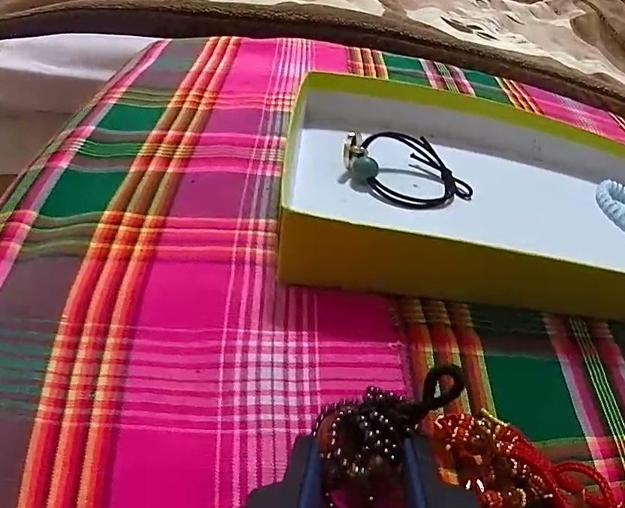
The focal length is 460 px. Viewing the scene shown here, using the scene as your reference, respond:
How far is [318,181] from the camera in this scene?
0.752 ft

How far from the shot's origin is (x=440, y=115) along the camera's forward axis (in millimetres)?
276

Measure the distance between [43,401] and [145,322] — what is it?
1.85 inches

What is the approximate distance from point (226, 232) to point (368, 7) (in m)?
0.77

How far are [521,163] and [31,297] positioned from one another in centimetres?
28.6

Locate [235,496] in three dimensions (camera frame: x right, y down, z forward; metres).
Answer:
(-0.023, 0.067, 0.117)

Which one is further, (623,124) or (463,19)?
(463,19)

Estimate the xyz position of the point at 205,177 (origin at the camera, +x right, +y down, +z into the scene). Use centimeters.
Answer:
(-5.3, -3.9, 22.6)

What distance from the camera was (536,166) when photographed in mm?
281

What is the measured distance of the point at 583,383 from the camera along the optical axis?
0.518 feet

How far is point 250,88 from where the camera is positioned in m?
0.31

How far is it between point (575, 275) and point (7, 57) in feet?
2.02

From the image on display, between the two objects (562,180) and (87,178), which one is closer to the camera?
(87,178)

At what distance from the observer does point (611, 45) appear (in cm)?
115.2

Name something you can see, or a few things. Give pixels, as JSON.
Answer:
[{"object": "dark bead bracelet", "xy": [367, 444]}, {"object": "black cord", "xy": [419, 174]}]

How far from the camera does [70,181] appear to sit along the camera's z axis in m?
0.21

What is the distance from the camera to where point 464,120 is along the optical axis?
277mm

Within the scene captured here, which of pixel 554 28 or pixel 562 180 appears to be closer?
pixel 562 180
